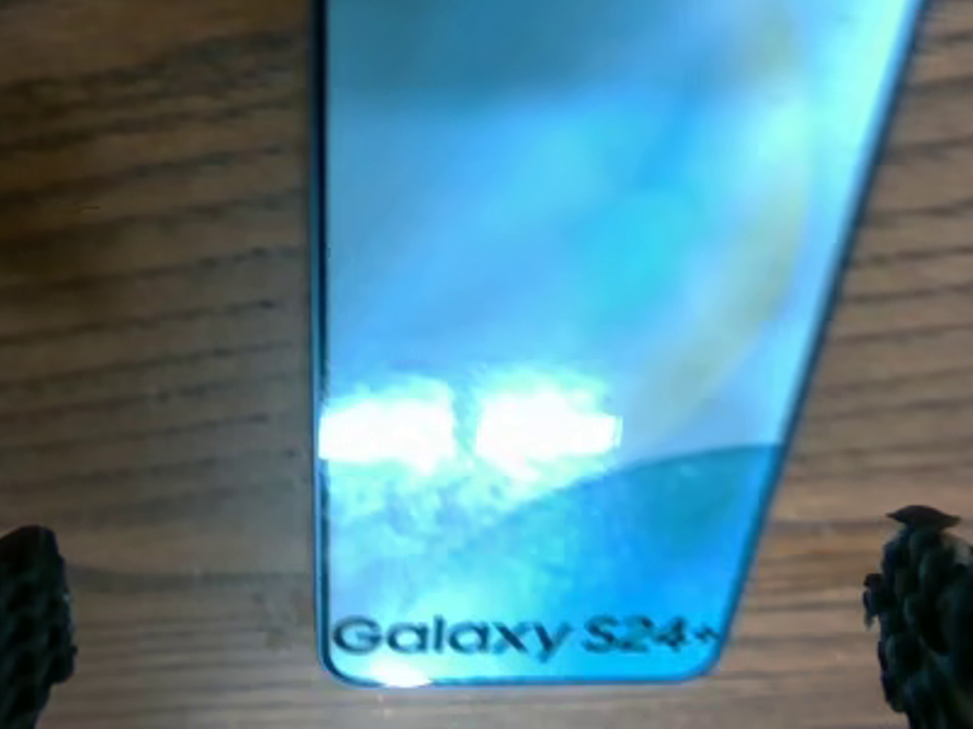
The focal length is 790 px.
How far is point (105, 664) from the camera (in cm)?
14.9
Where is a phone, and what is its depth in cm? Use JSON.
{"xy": [619, 23], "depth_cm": 9.6}
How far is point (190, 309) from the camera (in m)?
0.117
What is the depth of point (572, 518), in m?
0.130
